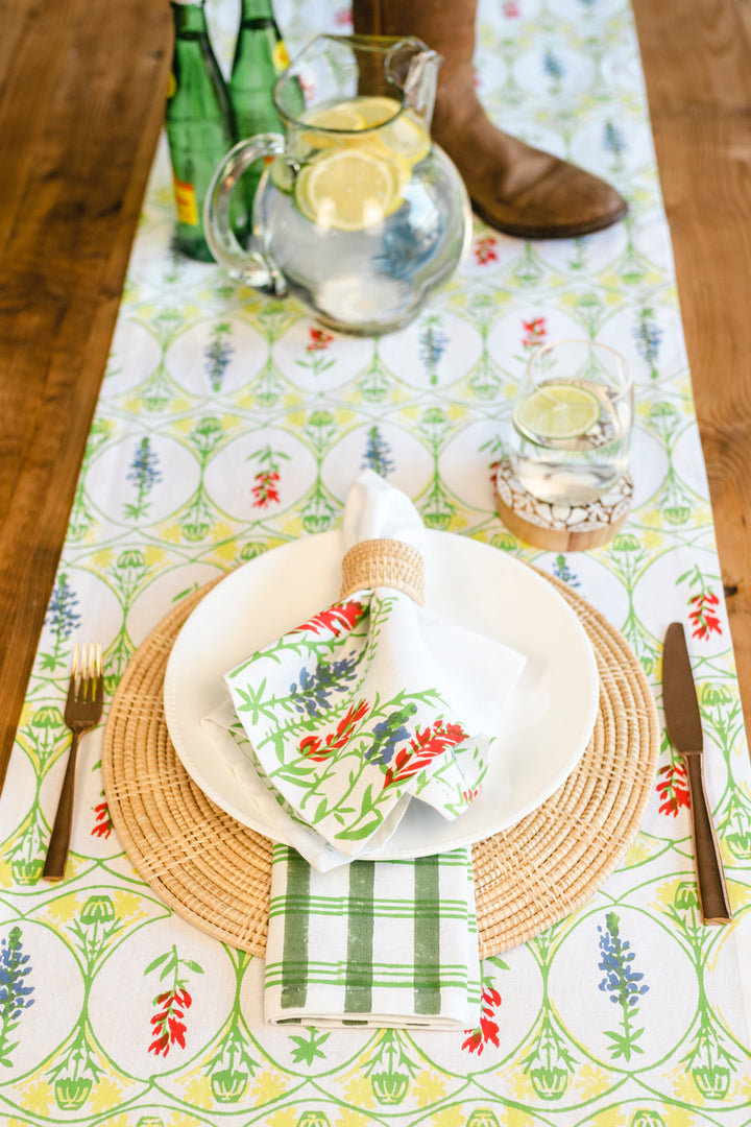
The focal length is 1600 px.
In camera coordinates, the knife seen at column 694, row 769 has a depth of 104.6 cm.
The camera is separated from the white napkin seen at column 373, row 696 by 99.3 cm.
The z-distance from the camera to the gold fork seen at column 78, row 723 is 108.6 cm.
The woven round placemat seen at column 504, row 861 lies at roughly 99.8 cm from the camera.
